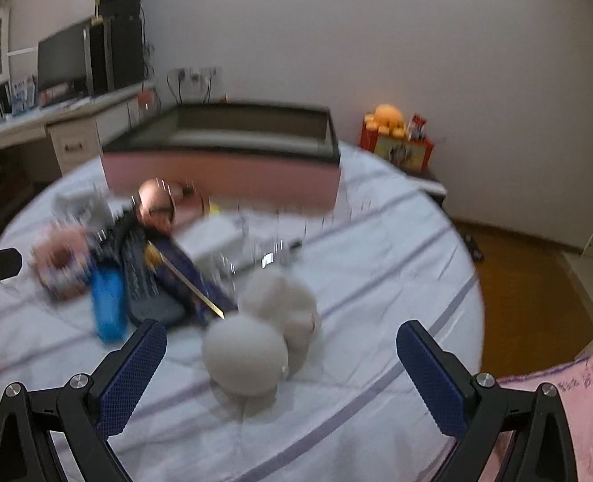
Between the surface at (319,309) and the surface at (285,307), the object deeper in the scene is the surface at (319,309).
The depth of the surface at (184,67) exceeds that of the surface at (183,290) by 95.5 cm.
In camera coordinates, the surface at (363,420) has a depth of 12.5 cm.
The real-world distance between the surface at (342,351) and the surface at (363,420) is approximately 4.7 cm.
The z-distance from the camera to the surface at (150,433) is 10.3 cm.
Measured point to point, the surface at (150,433) and the surface at (183,290) are 9.4 cm apart.
The distance of the surface at (319,309) from the surface at (285,307) is about 5.2 cm.
